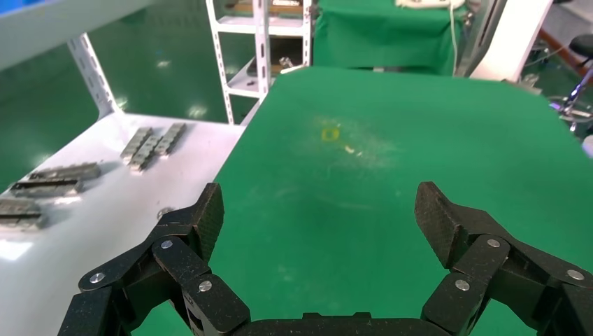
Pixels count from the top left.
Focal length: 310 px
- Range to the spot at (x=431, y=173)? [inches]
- Depth: 18.7 in.
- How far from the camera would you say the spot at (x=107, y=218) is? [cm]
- Roughly 56.0 cm.
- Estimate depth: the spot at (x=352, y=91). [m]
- The spot at (x=352, y=91) sits about 0.685 m away.
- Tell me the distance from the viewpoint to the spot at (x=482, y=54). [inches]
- It's roughly 66.6 in from the lens.
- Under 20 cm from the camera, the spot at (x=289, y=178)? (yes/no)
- No.
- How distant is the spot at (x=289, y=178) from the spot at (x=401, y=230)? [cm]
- Roughly 17.7 cm.
